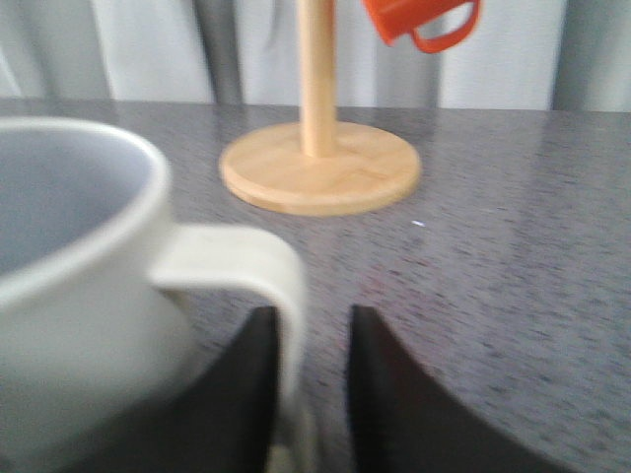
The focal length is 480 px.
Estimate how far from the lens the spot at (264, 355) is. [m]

0.099 m

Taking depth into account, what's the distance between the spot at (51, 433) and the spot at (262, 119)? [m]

0.367 m

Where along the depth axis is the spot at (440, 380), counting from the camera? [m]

0.077 m

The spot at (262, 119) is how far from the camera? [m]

0.427 m

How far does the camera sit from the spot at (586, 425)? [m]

0.157 m

